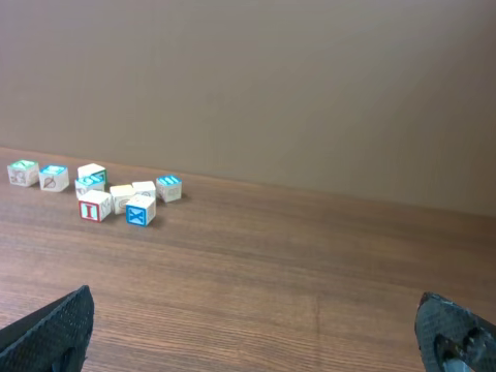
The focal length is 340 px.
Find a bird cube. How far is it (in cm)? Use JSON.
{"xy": [96, 199], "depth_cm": 44.9}
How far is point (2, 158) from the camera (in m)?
0.60
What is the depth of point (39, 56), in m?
0.57
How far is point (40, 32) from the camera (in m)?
0.56
